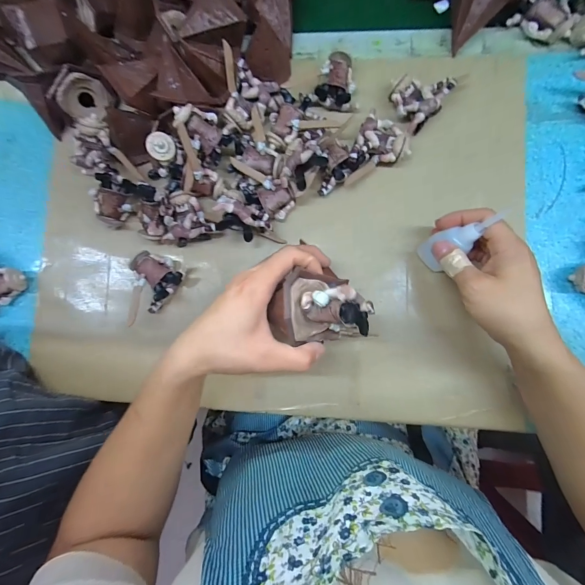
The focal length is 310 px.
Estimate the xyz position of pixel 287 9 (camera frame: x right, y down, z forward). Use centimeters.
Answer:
(-0.6, -31.6, 35.2)

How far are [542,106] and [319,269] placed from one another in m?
0.317

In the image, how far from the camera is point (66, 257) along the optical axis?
14.77 inches

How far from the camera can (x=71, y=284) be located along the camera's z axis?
371 millimetres

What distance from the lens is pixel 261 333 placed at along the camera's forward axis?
0.803 feet

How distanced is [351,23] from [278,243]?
313 millimetres

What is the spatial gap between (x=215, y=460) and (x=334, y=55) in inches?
20.18

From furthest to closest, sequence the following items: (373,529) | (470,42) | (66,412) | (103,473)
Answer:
1. (470,42)
2. (66,412)
3. (103,473)
4. (373,529)

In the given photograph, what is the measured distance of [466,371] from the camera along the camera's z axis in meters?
0.320

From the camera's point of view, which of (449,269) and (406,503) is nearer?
(406,503)

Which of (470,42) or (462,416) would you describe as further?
(470,42)

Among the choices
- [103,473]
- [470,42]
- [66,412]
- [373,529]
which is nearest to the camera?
[373,529]

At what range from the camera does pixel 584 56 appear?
33.8 cm

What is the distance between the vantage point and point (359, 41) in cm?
36.7

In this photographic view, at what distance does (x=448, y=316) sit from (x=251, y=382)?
0.220m

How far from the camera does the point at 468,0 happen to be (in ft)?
1.066

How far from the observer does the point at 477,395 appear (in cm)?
32.0

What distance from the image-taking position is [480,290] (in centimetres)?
25.8

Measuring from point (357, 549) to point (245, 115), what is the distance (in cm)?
38.8

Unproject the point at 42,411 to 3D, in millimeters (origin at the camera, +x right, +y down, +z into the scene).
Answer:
(-235, 112, 296)

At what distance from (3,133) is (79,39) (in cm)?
16.0

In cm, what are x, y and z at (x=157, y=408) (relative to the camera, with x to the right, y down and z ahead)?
(-10.7, 9.2, 25.0)

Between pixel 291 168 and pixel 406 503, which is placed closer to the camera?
pixel 406 503
